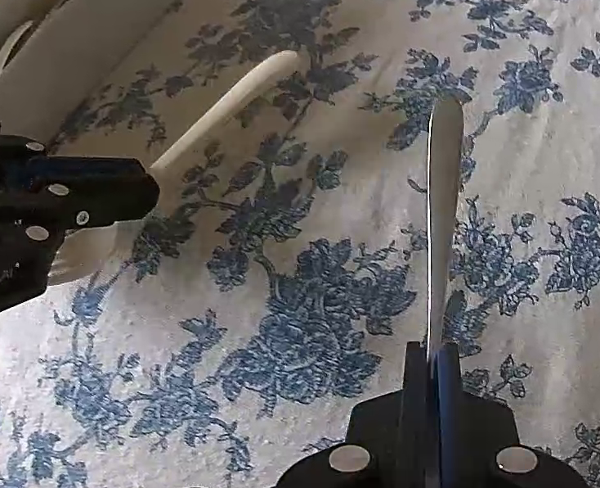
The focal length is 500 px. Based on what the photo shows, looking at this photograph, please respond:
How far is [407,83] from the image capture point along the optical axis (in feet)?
0.702

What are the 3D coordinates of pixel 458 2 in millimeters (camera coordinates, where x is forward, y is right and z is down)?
(235, 78, -129)

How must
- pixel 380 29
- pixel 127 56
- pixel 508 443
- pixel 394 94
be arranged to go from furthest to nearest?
pixel 127 56 → pixel 380 29 → pixel 394 94 → pixel 508 443

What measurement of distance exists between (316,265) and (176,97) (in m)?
0.123

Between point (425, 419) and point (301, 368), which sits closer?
point (425, 419)

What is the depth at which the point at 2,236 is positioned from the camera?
0.118 meters

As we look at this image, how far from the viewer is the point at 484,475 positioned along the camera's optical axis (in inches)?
2.91

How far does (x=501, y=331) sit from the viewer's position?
155mm

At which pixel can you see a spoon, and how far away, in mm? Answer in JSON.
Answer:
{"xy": [440, 207], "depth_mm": 134}

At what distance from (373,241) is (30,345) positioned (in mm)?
157

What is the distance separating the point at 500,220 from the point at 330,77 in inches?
4.15

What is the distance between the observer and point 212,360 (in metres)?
0.175

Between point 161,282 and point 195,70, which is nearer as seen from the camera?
point 161,282

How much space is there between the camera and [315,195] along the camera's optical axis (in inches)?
7.74

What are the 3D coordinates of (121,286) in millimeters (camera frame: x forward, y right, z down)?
(200, -75, 17)

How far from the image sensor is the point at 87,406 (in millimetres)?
178

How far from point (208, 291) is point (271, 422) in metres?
0.055

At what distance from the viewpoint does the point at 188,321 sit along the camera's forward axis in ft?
0.606
